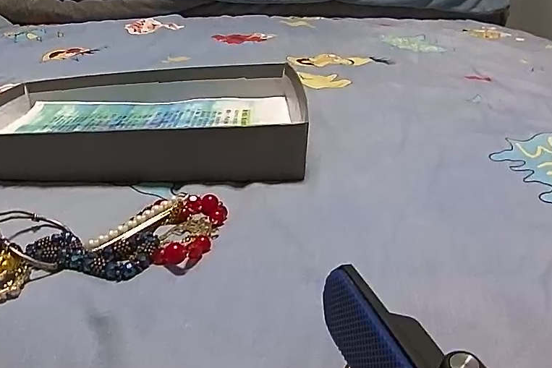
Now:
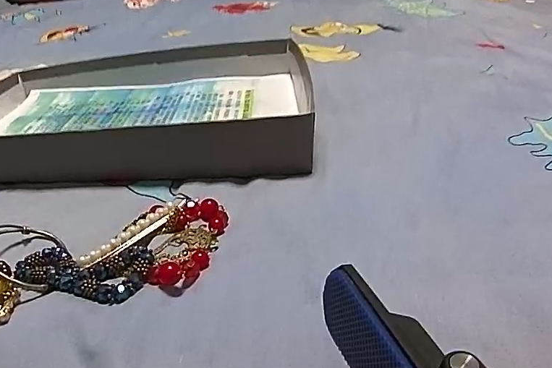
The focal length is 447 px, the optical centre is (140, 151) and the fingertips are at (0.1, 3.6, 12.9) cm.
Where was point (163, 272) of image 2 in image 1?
[168, 252]
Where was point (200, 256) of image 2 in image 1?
[202, 241]
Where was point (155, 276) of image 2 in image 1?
[161, 256]
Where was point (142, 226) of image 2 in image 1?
[147, 216]
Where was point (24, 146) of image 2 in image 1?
[34, 144]
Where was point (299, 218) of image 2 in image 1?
[295, 218]
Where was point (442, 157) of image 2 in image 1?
[427, 170]
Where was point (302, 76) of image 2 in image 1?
[297, 98]
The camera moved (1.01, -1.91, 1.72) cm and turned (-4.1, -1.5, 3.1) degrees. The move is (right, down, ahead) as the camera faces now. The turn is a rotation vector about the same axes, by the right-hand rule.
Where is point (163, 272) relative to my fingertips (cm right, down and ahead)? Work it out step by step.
Same point in image 1: (168, 252)
Lens distortion: small
Without the rotation = (168, 252) rotated by (4.1, 1.5, -3.1) degrees = (184, 217)
Shift in y = 217 - 272 = -55 px
Pixels from centre = 217 - 151 = 66 px
Depth = (focal length * move down - pixels from centre * move ahead) / shift = (447 * (-1.91) - 66 * 1.72) / (-55) = (-853.77 - 113.52) / (-55) = -967.29 / (-55) = 17.6 cm
Right of the camera = (x - centre x) * depth / focal length = (163 - 140) * 17.6 / 447 = 0.9 cm
Down from the camera = (y - centre y) * depth / focal length = (272 - 151) * 17.6 / 447 = 4.8 cm
From the fingertips = (right, down, depth) - fingertips = (0.9, 4.8, 17.6) - (0.1, 3.6, 12.9) = (0.8, 1.2, 4.7) cm
If I closed now, would that point be between the fingertips? no
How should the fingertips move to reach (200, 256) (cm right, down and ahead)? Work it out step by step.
Same point in image 1: (202, 241)
Lens distortion: small
Without the rotation = (202, 241) rotated by (4.1, 1.5, -3.1) degrees = (217, 205)
Shift in y = 205 - 256 = -51 px
Pixels from centre = 205 - 151 = 54 px
Depth = (focal length * move down - pixels from centre * move ahead) / shift = (447 * (-1.91) - 54 * 1.72) / (-51) = (-853.77 - 92.88) / (-51) = -946.65 / (-51) = 18.6 cm
Right of the camera ≈ 2.6 cm
Down from the camera ≈ 4.5 cm
From the fingertips = (right, down, depth) - fingertips = (2.6, 4.5, 18.6) - (0.1, 3.6, 12.9) = (2.5, 0.9, 5.7) cm
If I closed now, would that point be between the fingertips? no
